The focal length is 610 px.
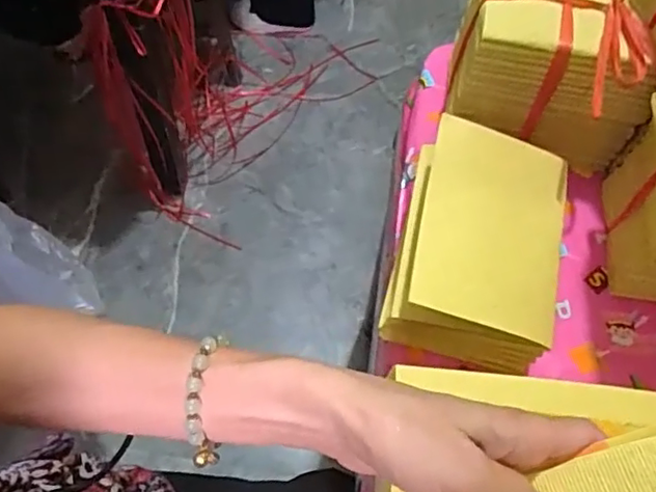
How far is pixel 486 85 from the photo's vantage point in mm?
518

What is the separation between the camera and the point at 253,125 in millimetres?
1520

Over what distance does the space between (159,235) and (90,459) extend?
87.7 centimetres

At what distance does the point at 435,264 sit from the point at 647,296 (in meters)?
0.225

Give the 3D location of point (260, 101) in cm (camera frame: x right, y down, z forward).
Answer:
(-17.4, -37.1, 155.8)

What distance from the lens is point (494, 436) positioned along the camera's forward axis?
268mm

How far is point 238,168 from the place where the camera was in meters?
1.464

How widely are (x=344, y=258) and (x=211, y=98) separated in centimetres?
53.1

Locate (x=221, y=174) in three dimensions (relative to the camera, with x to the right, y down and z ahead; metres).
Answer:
(-0.254, -0.170, 1.450)

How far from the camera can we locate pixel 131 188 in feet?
4.786

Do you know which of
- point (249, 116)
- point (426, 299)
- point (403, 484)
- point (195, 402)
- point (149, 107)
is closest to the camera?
point (403, 484)

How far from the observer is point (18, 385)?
32.1 centimetres

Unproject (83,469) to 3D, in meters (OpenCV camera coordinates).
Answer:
(-0.219, 0.201, 0.544)

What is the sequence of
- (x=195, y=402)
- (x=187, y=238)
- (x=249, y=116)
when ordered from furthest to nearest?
(x=249, y=116)
(x=187, y=238)
(x=195, y=402)

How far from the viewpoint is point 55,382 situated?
32.0 cm

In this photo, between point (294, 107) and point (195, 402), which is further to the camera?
point (294, 107)

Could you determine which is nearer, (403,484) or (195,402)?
(403,484)

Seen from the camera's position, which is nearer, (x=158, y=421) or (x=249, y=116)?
(x=158, y=421)

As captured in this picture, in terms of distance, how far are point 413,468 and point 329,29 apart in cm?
157.1

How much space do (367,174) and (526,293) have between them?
41.76 inches

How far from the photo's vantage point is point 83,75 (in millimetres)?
1258

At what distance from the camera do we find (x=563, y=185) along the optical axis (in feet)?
1.572

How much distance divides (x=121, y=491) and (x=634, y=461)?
442mm
